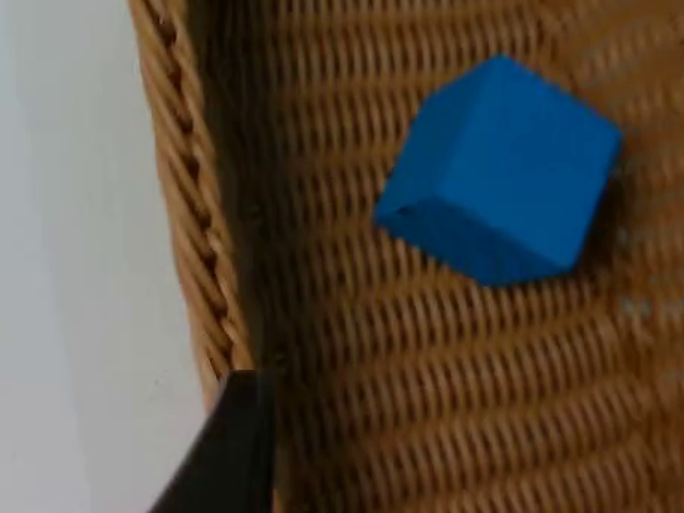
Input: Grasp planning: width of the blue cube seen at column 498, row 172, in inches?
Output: I'd estimate 2.8 in.
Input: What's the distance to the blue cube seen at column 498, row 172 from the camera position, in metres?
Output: Looks like 0.281 m.
